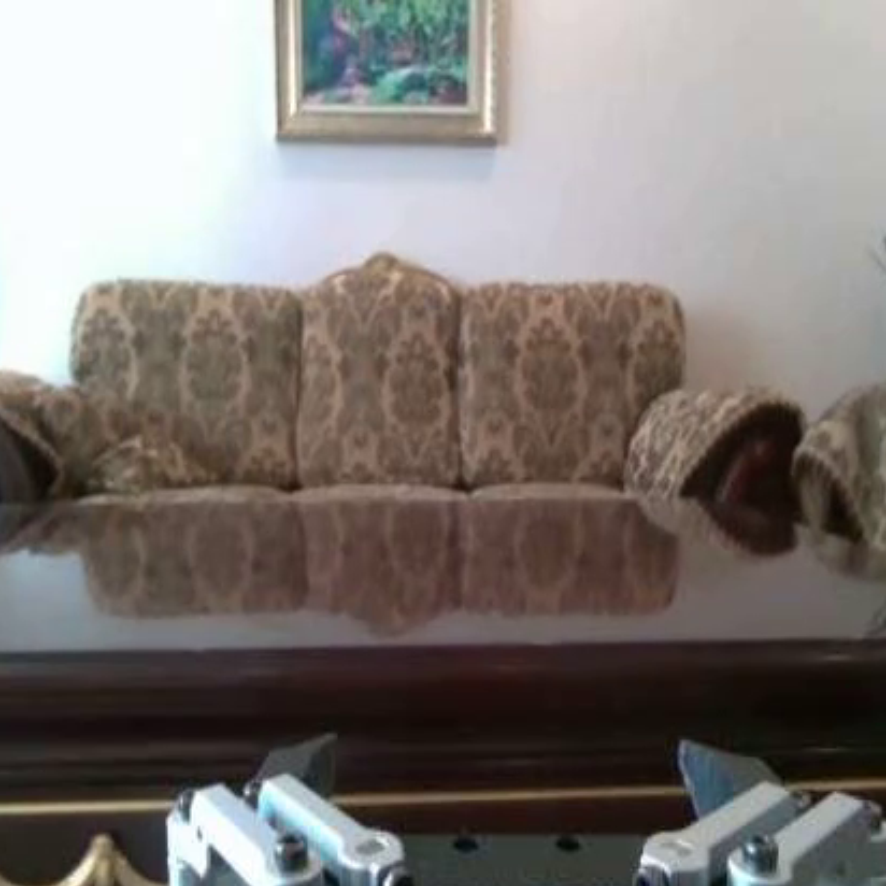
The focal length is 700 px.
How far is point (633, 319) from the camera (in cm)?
233.6
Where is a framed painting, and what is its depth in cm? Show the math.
Pixel: (368, 69)
Edge pixels: (278, 72), (497, 72)
Span in the image = 497 - 278 = 219 px
Physical span: about 79.7 cm
Distance from the camera = focal length * physical span / span in the image = 700 * 79.7 / 219 = 254.7 cm
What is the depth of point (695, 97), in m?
2.596
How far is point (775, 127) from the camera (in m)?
2.613
